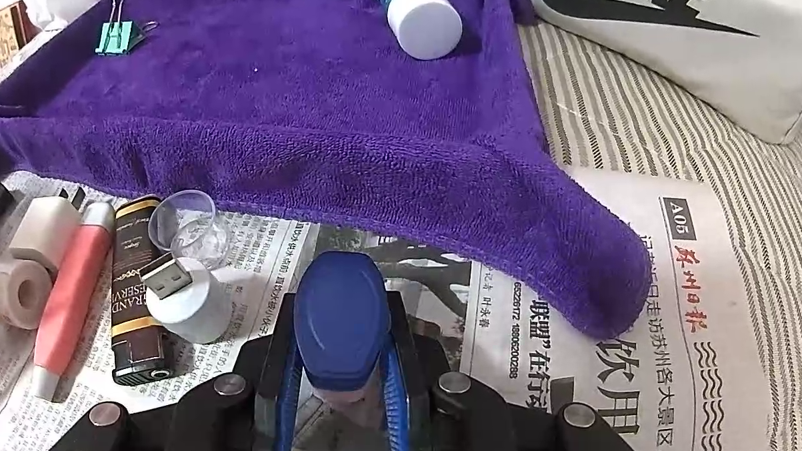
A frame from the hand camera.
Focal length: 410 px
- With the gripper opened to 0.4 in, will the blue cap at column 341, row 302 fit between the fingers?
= No
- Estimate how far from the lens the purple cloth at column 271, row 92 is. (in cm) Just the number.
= 20.6
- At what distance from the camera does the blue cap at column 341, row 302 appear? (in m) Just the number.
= 0.099
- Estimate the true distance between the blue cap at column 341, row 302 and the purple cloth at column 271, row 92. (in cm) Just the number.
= 13.9
